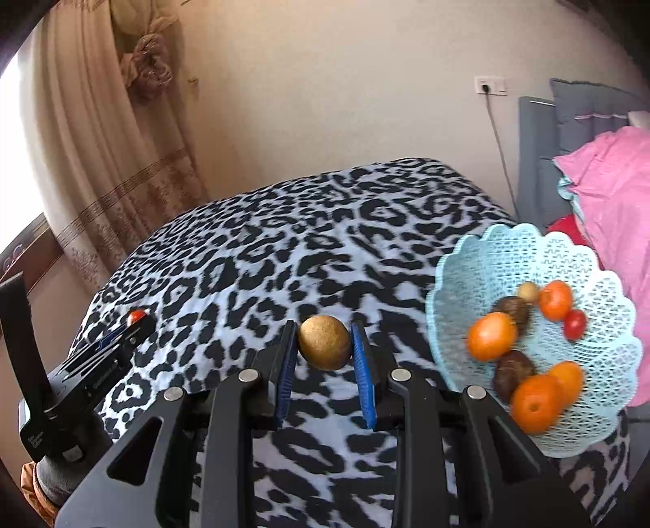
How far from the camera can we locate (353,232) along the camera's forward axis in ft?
1.103

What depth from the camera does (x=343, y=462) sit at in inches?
5.42

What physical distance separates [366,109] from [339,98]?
128 millimetres

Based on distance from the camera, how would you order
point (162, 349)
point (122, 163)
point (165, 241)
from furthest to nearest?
1. point (122, 163)
2. point (165, 241)
3. point (162, 349)

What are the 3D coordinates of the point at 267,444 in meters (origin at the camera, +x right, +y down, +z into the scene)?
(-0.043, 0.141, 0.157)

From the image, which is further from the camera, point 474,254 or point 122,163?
point 122,163

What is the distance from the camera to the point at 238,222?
452 millimetres

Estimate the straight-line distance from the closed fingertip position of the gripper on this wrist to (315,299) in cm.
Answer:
13.6

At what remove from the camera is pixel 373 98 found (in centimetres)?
89.3

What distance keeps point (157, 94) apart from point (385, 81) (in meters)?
1.051

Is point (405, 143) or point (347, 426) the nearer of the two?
point (347, 426)

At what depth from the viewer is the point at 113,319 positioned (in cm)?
31.2

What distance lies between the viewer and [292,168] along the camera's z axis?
114.6 cm

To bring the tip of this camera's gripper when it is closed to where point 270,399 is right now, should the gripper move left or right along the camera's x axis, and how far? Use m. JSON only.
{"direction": "left", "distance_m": 0.017}

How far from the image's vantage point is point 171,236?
1.644ft

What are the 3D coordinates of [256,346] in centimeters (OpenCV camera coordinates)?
(-6.6, 8.0, 23.7)

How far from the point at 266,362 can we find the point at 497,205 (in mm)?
401

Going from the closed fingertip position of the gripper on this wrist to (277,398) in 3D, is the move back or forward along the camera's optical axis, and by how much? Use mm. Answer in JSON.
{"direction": "back", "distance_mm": 59}

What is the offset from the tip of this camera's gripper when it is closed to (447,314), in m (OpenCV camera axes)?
(0.093, 0.000, 0.040)

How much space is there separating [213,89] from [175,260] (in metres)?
1.018

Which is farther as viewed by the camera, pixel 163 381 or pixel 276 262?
pixel 276 262

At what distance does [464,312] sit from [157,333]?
36.4cm

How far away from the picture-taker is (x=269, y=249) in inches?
13.80

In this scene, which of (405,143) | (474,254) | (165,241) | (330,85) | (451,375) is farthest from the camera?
(405,143)

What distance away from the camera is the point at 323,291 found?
272mm

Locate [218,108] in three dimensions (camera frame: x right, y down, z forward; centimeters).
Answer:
(-50.5, -77.5, 96.8)

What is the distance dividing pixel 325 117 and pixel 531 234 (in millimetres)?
1029
